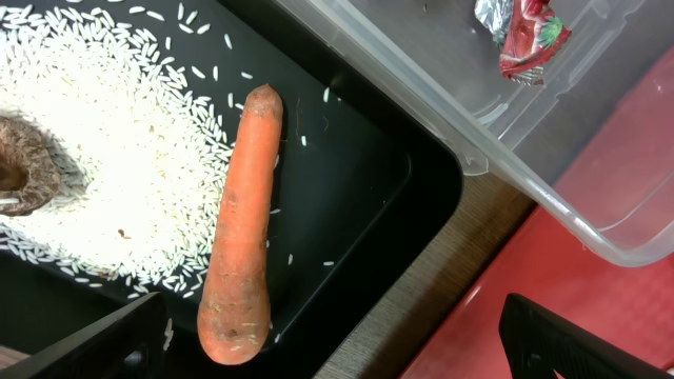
Question: How far is the spot at 571,184 located from the spot at 531,328, in inches?
Answer: 6.9 inches

Question: What depth does the camera see the spot at 443,252 at, in inches?
Answer: 8.9 inches

Question: Distance of the spot at 35,123 from camera < 3 inches?
Answer: No

Question: camera to the spot at 656,254 distance pls
Use inches.
Answer: 4.3 inches

Question: Kindly provide the distance between the spot at 35,123 and the spot at 144,94. Use inches.
Answer: 2.0 inches

Question: What's the difference between how far the spot at 571,184 is and how far the spot at 144,94 is from the camera, in inches?
Answer: 2.3 inches

Question: Which object lies further away from the lens, the spot at 531,328 or the spot at 578,199?
Answer: The spot at 578,199

Question: how far is it the spot at 443,252 to the spot at 578,199
Use inches.
Answer: 3.8 inches

